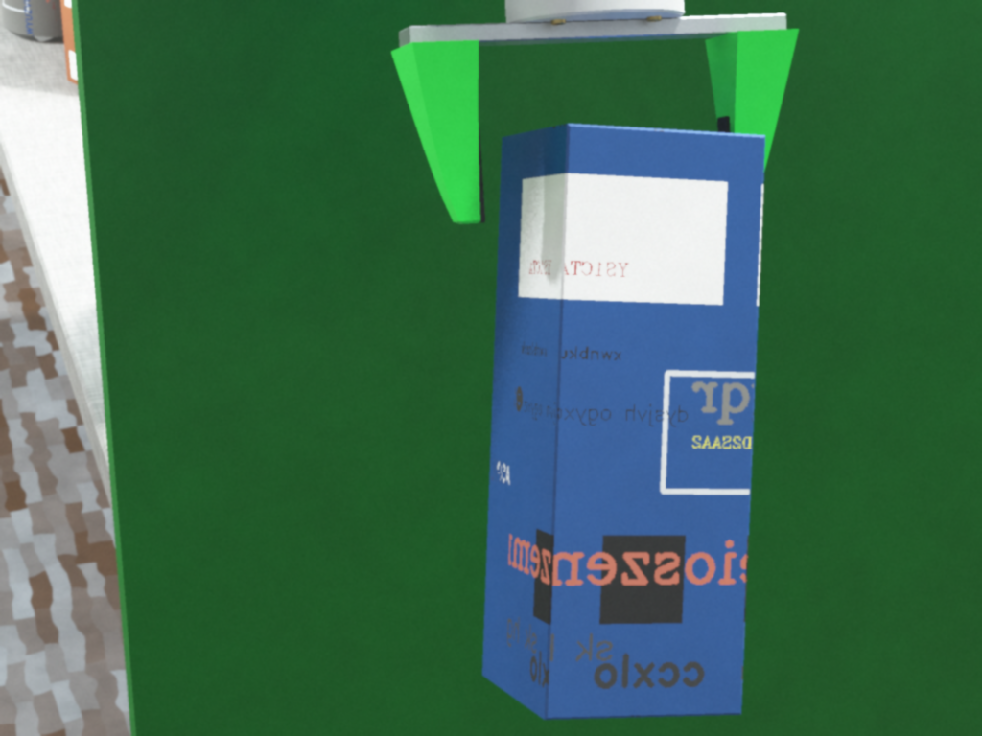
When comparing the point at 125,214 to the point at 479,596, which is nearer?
the point at 125,214

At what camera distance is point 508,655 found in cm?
69.8

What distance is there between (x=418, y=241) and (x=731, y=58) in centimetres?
23.4

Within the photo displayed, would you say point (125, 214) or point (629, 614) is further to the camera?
point (125, 214)

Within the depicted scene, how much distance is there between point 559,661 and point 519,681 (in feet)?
0.11

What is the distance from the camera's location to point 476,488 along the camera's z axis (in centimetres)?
96.6

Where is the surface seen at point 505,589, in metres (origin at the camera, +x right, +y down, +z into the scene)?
(0.005, 0.077, 0.703)

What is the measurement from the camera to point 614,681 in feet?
2.17

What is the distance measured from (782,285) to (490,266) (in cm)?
15.1

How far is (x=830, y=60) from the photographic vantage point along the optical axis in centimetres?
92.0

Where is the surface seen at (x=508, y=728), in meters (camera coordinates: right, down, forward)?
(0.009, 0.186, 1.043)

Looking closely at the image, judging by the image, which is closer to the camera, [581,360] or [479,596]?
[581,360]

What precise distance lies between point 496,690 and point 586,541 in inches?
15.23

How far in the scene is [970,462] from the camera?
1062 millimetres

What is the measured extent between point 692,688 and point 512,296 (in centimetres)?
14.8

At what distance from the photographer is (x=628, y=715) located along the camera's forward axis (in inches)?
26.18

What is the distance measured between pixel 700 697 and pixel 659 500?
6.8 cm

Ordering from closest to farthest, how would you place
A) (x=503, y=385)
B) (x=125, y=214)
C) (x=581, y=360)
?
(x=581, y=360) < (x=503, y=385) < (x=125, y=214)

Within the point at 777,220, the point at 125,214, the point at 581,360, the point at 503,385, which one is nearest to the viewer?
the point at 581,360

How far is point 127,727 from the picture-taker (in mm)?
2166

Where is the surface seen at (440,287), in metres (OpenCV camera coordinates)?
(-0.023, -0.036, 0.909)

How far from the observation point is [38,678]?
2239 mm

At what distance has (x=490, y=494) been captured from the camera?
2.377 ft
